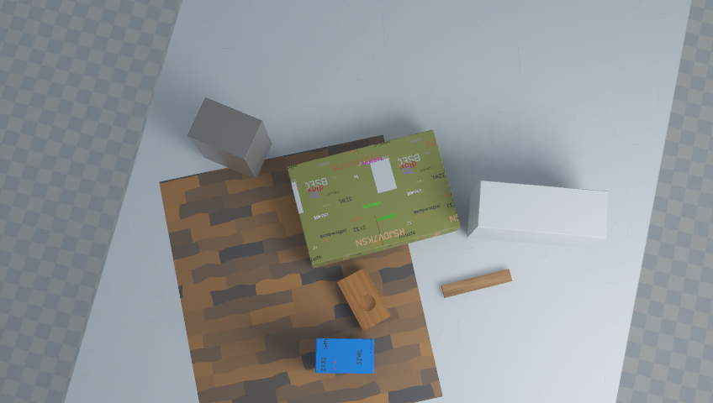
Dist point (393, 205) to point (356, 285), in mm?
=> Roughly 116 millimeters
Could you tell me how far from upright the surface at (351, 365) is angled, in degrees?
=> Roughly 90°
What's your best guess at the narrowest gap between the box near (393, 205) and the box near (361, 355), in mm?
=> Roughly 95 millimeters
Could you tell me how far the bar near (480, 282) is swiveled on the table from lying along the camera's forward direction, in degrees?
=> Roughly 76°
